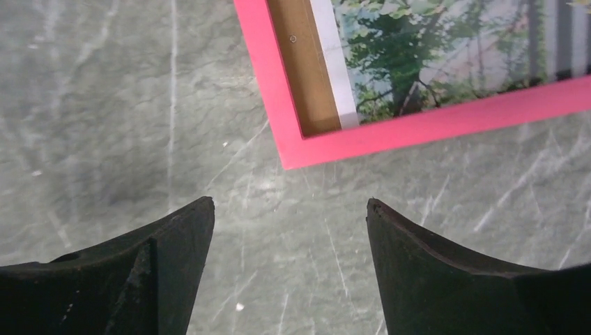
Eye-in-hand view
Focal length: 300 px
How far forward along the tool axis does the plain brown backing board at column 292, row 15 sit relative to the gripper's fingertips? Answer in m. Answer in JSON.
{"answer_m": 0.136}
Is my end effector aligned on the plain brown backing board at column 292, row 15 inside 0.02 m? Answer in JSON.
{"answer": false}
